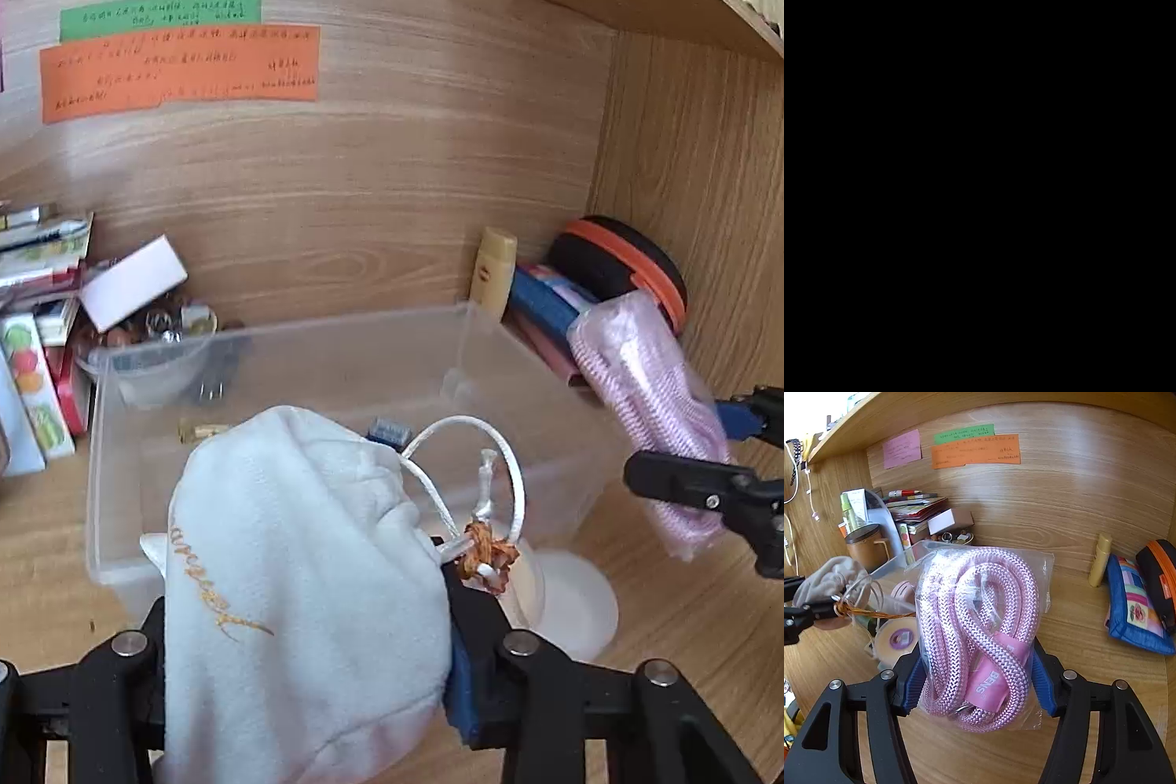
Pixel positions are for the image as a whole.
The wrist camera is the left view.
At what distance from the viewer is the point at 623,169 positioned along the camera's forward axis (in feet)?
1.406

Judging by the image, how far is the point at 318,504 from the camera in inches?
3.43

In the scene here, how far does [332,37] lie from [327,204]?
5.64 inches

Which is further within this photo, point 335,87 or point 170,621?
point 335,87

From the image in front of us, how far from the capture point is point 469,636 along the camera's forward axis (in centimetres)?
7.9

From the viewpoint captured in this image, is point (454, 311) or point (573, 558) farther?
point (454, 311)

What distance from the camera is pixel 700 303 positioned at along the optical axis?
0.386 m

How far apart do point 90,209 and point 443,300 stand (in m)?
0.341

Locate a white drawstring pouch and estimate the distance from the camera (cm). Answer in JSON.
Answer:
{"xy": [297, 589], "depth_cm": 7.6}

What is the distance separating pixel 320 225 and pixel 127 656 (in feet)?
1.224

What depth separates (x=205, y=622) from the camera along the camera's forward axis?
66mm

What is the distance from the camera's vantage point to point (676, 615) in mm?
234

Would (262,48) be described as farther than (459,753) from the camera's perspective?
Yes

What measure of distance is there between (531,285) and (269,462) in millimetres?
401

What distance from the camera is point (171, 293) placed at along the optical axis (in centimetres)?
32.5

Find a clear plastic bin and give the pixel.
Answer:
[140,425]

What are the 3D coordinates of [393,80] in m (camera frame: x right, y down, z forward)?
(0.010, -0.256, 0.338)

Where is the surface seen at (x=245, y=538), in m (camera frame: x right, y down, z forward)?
(-0.025, 0.025, 0.078)

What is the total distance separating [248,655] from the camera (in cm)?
6.4

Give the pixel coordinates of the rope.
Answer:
(642, 394)
